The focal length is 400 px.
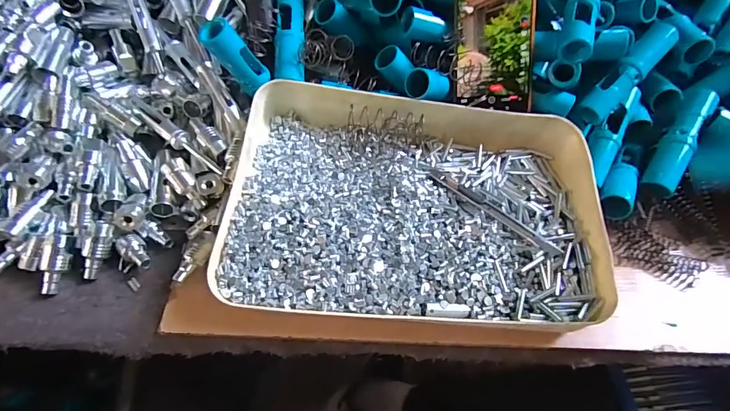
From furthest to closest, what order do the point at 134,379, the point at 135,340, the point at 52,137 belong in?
the point at 134,379
the point at 52,137
the point at 135,340

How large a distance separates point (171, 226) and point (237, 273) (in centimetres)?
13.0

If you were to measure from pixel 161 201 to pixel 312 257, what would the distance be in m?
0.158

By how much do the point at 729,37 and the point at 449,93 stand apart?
306mm

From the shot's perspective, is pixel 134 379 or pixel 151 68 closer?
pixel 151 68

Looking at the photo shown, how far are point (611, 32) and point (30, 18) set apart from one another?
575mm

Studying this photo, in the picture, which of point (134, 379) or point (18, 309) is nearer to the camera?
point (18, 309)

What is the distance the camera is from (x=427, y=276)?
328 mm

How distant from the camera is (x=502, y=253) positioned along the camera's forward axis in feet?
1.151

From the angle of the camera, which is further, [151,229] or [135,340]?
[151,229]

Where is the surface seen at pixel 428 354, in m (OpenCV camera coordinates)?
(0.055, 0.130, 0.349)

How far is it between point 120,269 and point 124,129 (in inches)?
5.27

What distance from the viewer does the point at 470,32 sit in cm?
40.1

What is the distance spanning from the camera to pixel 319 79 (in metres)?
0.431

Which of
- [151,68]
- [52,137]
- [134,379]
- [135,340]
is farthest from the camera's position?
[134,379]

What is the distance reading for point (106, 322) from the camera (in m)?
0.337

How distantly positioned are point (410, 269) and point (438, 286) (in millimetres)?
26

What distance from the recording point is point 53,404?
0.469 m

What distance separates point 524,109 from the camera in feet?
1.337

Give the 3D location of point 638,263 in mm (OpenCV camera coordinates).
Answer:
(265, 56, 389)

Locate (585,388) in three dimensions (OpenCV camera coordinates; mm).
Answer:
(345, 286, 628)

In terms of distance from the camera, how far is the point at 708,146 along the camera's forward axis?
40.2cm

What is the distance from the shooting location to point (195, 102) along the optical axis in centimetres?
40.7
